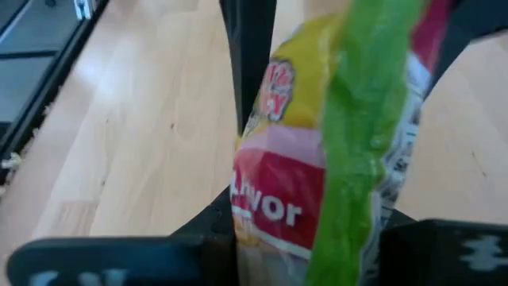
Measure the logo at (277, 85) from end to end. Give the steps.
Actual size ~ 1.6 cm
Edges: (272, 120), (281, 60)
Size in pixels = sqrt((281 - 272)**2 + (120 - 60)**2) = 61 px
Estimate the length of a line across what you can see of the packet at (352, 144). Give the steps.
Actual size ~ 4.1 cm
Edges: (251, 116), (409, 160)
Size in pixels = sqrt((409 - 251)**2 + (160 - 116)**2) = 164 px
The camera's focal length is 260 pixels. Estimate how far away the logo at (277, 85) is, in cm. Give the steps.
Depth = focal length * actual size / size in pixels = 260 * 1.6 / 61 = 6.8 cm
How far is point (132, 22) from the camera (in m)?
0.333
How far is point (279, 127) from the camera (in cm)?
6.4
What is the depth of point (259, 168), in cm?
6.5
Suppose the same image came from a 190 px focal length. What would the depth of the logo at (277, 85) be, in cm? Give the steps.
Depth = focal length * actual size / size in pixels = 190 * 1.6 / 61 = 5.0 cm
